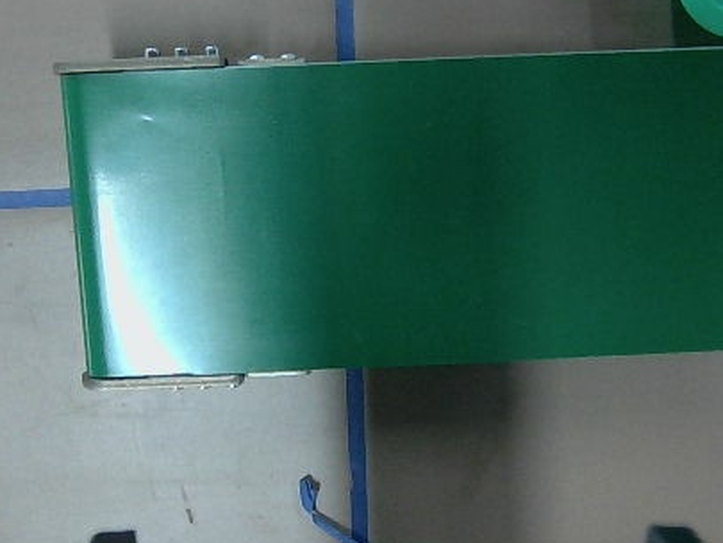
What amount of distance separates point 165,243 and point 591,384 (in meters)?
0.265

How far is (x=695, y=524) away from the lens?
0.518 m

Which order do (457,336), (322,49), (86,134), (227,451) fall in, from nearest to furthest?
1. (86,134)
2. (457,336)
3. (322,49)
4. (227,451)

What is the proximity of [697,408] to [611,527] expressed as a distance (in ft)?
0.294

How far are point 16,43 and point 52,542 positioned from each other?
29.3 centimetres

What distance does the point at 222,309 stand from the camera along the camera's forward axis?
402mm

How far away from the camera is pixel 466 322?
0.410 meters

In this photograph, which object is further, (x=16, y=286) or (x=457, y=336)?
(x=16, y=286)

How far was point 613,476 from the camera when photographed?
0.509m

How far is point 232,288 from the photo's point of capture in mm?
401

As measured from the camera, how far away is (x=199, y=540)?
0.503m

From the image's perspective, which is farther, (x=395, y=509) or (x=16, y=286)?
(x=395, y=509)

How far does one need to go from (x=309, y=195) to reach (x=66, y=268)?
0.165 meters

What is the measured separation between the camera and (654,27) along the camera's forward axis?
46.1 cm

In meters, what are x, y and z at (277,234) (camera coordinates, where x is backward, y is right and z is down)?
(-0.397, -0.041, -0.018)

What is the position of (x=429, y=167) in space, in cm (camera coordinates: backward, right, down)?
(-39.5, 3.2, -5.0)

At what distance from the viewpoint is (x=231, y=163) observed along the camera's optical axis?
39.0cm

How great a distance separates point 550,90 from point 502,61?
2.7 cm

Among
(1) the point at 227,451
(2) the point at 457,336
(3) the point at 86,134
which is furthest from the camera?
(1) the point at 227,451

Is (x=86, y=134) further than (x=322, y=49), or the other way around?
(x=322, y=49)

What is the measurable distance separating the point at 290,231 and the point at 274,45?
120 millimetres

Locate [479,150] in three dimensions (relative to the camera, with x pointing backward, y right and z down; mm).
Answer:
(-395, 56, -58)

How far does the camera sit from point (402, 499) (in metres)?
0.504
